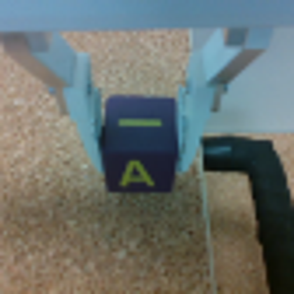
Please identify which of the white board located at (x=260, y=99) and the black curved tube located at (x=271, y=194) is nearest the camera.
the black curved tube

